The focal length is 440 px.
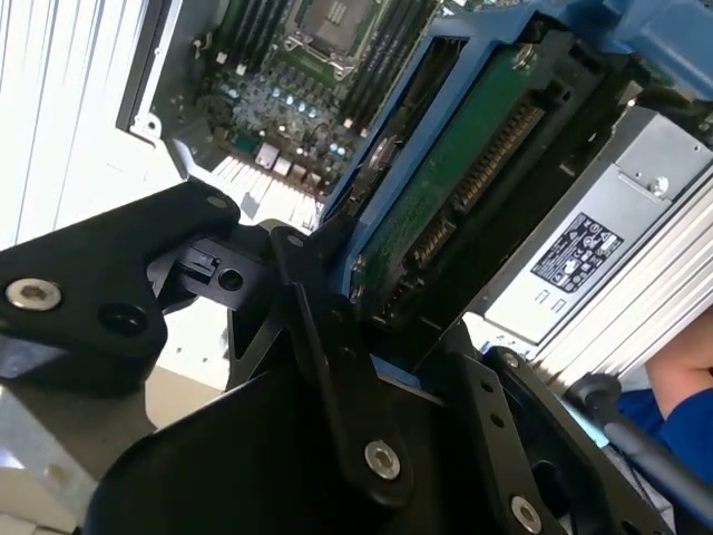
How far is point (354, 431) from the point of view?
69 mm

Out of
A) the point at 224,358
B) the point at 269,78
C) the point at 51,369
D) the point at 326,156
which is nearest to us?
the point at 51,369

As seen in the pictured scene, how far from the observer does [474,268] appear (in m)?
0.11

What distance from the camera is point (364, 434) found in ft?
0.23

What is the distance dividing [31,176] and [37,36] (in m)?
0.16

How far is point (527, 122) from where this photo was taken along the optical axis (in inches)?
3.71

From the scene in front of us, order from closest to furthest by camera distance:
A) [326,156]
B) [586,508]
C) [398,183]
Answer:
[586,508] < [398,183] < [326,156]

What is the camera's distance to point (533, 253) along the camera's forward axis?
38.0 cm

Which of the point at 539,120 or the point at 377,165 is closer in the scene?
the point at 539,120

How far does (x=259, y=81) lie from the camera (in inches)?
17.76

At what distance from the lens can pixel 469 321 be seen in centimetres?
40.1

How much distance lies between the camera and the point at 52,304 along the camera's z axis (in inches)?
2.57

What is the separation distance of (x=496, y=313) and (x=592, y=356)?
335mm

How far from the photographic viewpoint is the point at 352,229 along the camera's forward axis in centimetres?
14.4

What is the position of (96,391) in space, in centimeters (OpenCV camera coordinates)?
(-3.9, 1.9, 6.6)

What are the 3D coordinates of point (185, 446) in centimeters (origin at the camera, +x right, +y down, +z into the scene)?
(-2.4, 2.6, 6.2)

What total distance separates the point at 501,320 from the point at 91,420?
0.39 metres

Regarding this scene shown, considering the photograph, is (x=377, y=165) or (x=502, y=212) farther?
(x=377, y=165)

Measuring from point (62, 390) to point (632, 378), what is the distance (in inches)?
43.55

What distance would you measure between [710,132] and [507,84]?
354mm

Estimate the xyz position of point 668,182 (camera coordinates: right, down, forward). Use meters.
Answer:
(0.247, -0.065, 0.343)

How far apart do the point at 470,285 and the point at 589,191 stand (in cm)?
29.5
